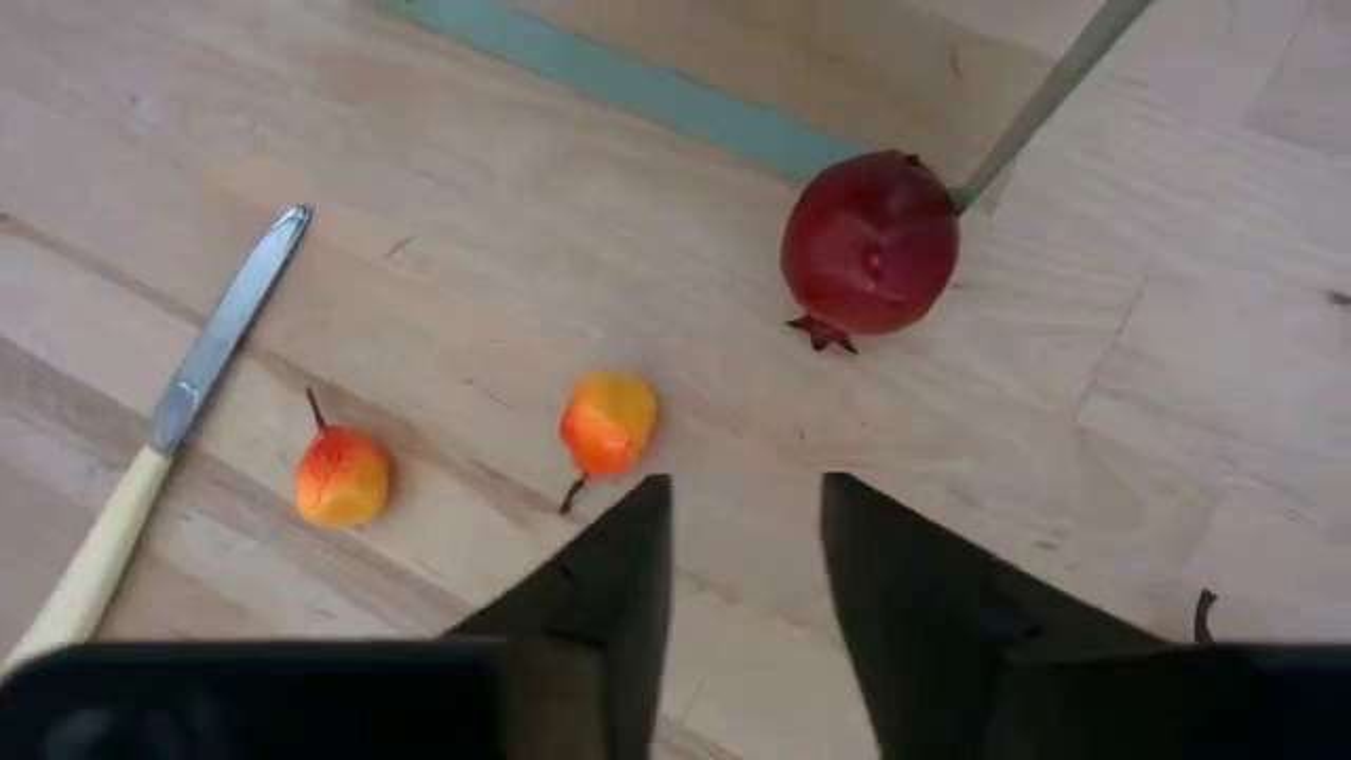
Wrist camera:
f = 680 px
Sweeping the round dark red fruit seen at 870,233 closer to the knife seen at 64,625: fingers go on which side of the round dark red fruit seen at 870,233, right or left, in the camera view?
Right.
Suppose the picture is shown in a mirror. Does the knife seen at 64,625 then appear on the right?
Yes.
